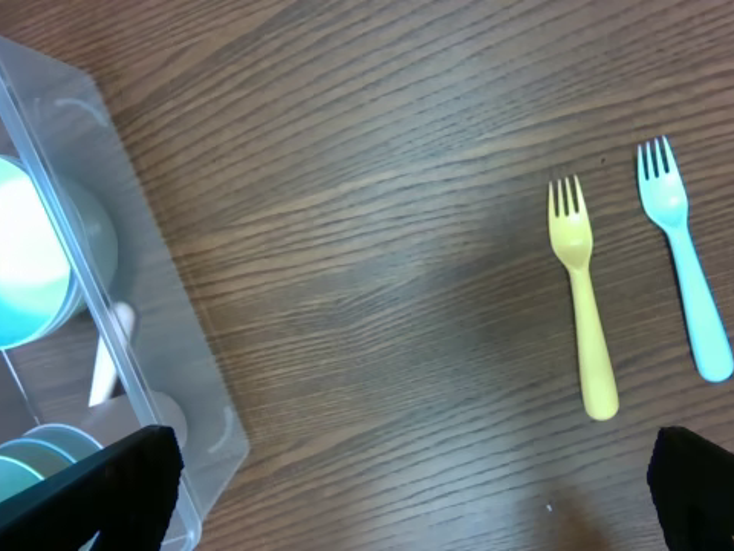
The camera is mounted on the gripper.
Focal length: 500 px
Q1. Suppose the yellow fork at pixel (569, 224) moved straight down the image without any sideways drift. Would it end up in the left half of the frame?
A1. no

Q2. In a left-to-right scan of the image, is the yellow fork at pixel (569, 224) met before or after the midpoint?
A2. after

